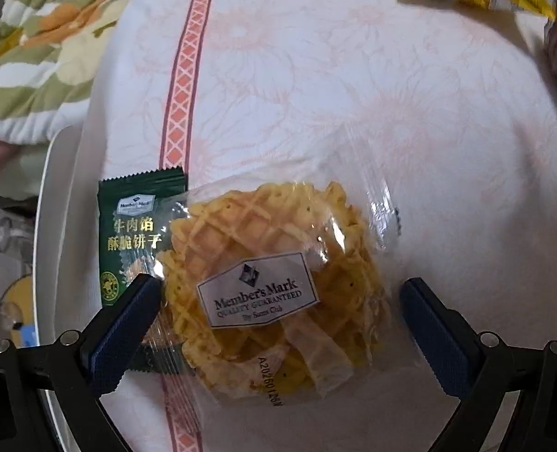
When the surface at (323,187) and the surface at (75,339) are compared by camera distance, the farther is the surface at (323,187).
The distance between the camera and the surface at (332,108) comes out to 5.3 inches.
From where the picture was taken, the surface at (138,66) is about 6.1 inches away.
